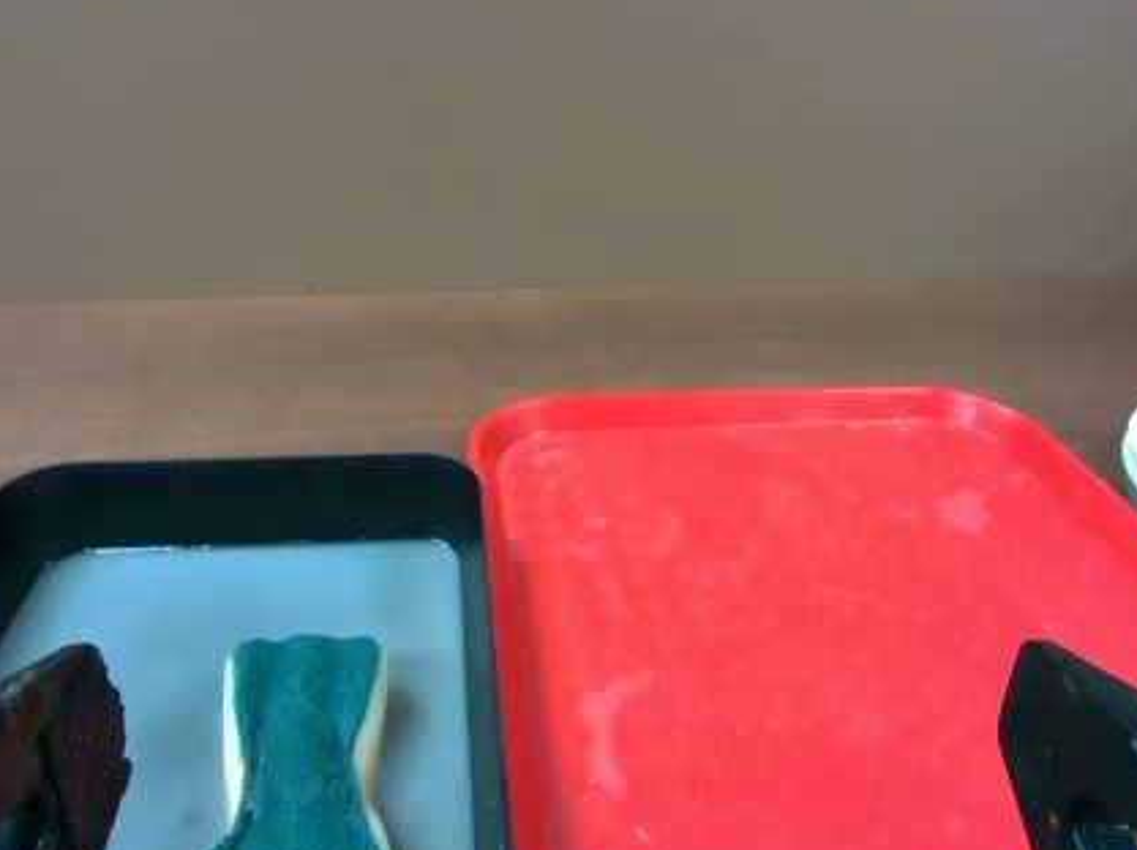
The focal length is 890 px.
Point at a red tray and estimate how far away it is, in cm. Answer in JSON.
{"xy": [789, 557], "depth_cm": 38.2}
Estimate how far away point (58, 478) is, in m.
0.345
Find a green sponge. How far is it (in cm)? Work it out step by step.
Pixel: (304, 685)
Edge pixels: (224, 750), (377, 750)
Size in pixels = 377 - 224 = 153 px
Physical size ≈ 4.4 cm
Distance = focal length * physical size / size in pixels = 890 * 4.4 / 153 = 25.6 cm
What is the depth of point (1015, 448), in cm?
46.2
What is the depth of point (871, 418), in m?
0.487
